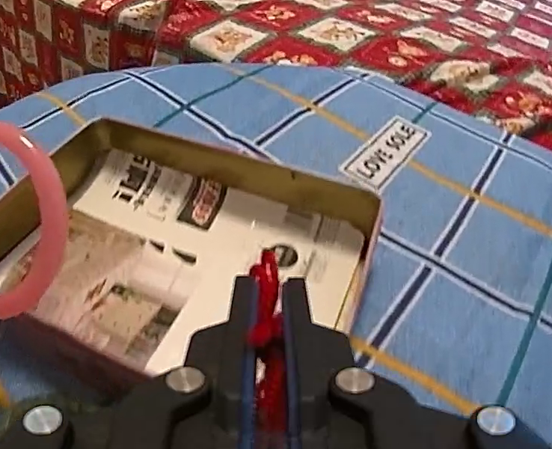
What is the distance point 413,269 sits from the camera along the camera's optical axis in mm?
278

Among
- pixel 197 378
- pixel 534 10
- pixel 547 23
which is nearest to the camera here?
pixel 197 378

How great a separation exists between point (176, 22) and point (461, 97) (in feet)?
1.303

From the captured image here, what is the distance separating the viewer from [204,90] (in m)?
0.398

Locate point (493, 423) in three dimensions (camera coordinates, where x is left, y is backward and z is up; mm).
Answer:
(-36, -66, -34)

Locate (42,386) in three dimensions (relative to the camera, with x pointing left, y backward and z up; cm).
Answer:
(11.7, -20.2, -8.5)

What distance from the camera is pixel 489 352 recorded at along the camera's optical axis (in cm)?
23.2

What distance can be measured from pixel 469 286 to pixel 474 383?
0.227ft

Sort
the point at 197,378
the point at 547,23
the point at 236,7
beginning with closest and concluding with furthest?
the point at 197,378
the point at 236,7
the point at 547,23

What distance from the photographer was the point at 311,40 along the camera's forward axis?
0.542m

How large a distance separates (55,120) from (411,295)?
30.7cm

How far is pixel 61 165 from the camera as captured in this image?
0.274m

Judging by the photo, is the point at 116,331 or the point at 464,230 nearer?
the point at 116,331

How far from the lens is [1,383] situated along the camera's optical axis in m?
0.197

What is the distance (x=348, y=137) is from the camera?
367mm

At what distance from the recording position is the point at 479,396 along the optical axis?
212 mm

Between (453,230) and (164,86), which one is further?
(164,86)

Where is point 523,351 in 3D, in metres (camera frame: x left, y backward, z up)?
(-0.142, -0.230, -0.076)

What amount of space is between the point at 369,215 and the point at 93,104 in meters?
0.256

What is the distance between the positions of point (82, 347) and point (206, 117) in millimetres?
243

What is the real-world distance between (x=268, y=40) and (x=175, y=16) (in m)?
0.160

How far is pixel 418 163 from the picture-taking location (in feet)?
1.151
